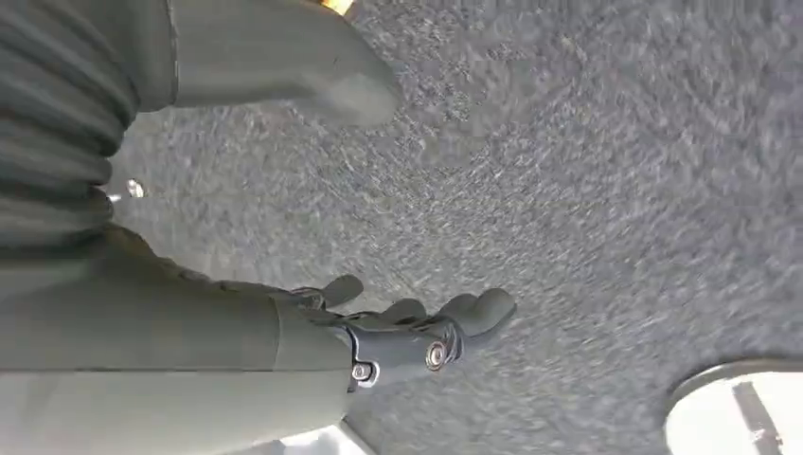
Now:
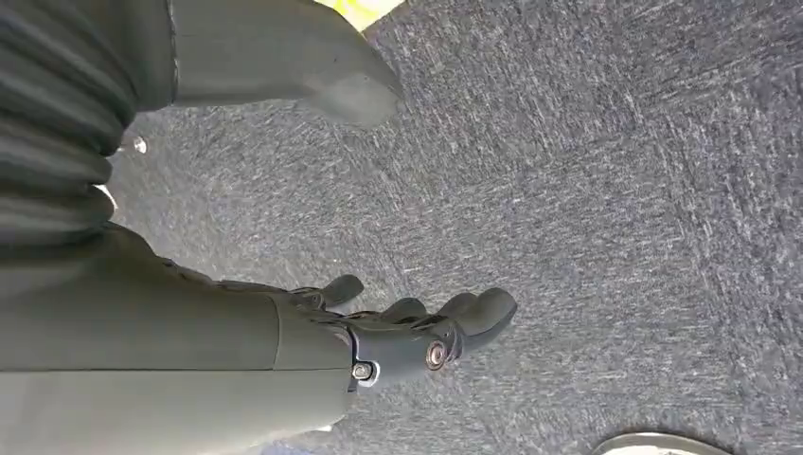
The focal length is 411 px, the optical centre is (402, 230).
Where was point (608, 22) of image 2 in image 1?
out of view
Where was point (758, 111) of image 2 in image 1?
[687, 11]
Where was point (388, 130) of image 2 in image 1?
[357, 150]
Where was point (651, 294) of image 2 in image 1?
[658, 222]
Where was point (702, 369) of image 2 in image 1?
[738, 281]
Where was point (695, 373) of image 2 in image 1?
[734, 288]
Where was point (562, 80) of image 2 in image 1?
[499, 46]
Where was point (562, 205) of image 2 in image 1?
[541, 164]
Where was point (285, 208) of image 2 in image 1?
[284, 261]
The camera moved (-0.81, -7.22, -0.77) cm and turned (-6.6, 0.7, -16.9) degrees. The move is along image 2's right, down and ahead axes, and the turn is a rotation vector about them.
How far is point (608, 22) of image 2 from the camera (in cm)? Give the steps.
Match in image 1: out of view, so can't triangulate
Estimated depth ≈ 53.2 cm
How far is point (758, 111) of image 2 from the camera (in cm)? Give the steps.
Match in image 1: (687, 11)
Lens distortion: small
Without the rotation = (687, 11) rotated by (6.6, -0.7, 16.9) degrees = (757, 49)
Shift in y = 49 - 111 = -62 px
Pixels from centre = 49 - 230 = -181 px
Depth = (focal length * move down - pixels from centre * move ahead) / shift = (411 * (-7.22) - (-181) * (-0.77)) / (-62) = (-2967.42 - 139.37) / (-62) = -3106.79 / (-62) = 50.1 cm
